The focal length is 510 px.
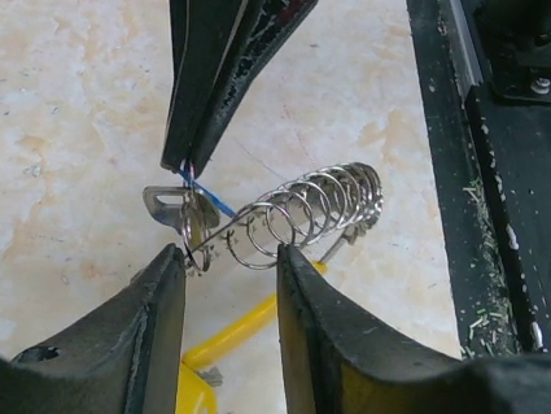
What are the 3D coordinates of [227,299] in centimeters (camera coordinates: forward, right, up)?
(28.2, -2.7, -5.1)

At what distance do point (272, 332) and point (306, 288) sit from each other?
0.564ft

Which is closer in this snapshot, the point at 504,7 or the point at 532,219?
the point at 532,219

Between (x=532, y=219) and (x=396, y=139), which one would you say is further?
(x=396, y=139)

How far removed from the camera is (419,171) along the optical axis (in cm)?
35.4

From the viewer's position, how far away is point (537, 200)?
0.346 metres

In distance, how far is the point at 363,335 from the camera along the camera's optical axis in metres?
0.086

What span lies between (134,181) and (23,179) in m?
0.071

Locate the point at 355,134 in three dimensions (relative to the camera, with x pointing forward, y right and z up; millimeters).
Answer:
(370, 57, 52)

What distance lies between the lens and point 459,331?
305 millimetres

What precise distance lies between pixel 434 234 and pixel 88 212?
21.5 centimetres

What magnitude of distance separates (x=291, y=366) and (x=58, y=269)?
0.214 metres

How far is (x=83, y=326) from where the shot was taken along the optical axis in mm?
87

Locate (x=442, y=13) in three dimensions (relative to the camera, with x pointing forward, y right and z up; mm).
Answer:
(499, 161, 187)

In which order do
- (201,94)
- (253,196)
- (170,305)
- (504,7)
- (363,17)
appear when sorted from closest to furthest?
1. (170,305)
2. (201,94)
3. (253,196)
4. (504,7)
5. (363,17)

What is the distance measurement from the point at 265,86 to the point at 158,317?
319 mm

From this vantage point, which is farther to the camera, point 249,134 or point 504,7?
point 504,7

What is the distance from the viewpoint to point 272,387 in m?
0.256

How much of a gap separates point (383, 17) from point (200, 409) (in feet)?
1.246

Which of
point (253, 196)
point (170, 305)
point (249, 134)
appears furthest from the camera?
point (249, 134)

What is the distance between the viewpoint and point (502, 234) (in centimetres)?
33.9

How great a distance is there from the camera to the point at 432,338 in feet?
0.929

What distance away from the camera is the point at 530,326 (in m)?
0.295
